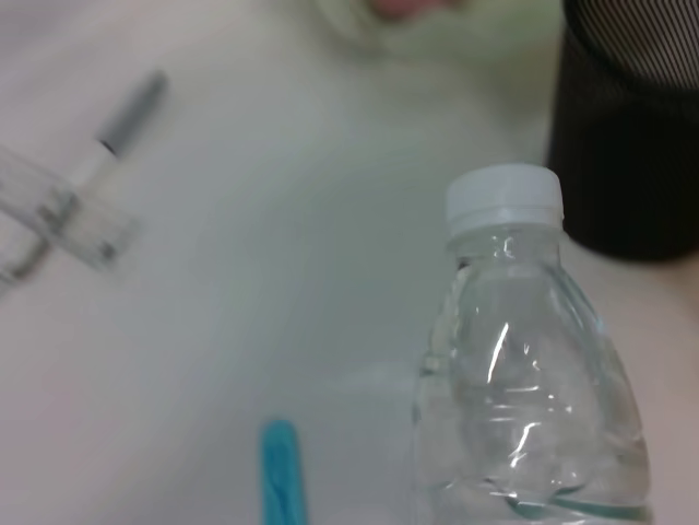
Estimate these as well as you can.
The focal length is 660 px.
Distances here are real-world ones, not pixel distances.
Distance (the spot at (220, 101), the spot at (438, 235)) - 0.148 m
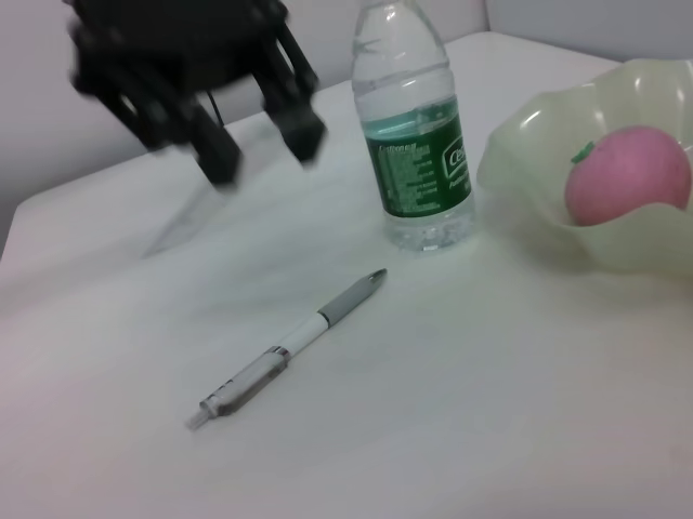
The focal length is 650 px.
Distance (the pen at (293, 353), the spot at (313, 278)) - 0.082 m
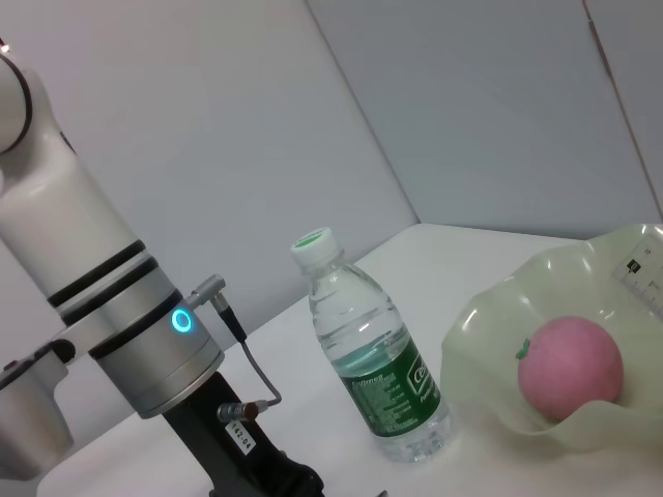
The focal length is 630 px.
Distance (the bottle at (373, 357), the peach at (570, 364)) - 0.124 m
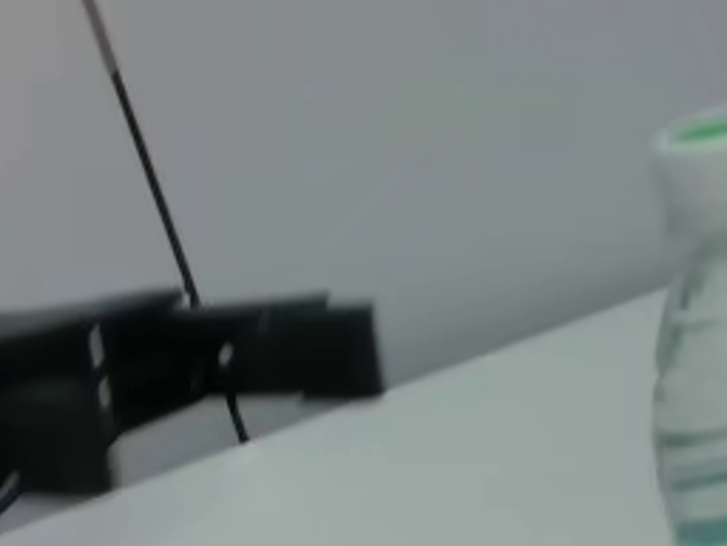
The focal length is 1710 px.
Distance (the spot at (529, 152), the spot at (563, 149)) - 0.017 m
